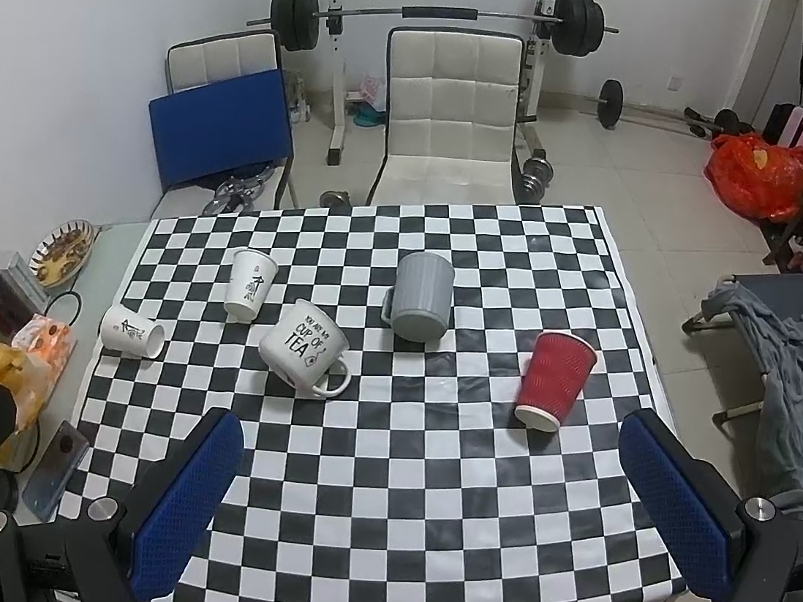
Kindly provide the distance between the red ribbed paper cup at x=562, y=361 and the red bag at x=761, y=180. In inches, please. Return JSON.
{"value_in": 81.4}
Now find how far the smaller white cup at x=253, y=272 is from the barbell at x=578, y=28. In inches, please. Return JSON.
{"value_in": 72.8}
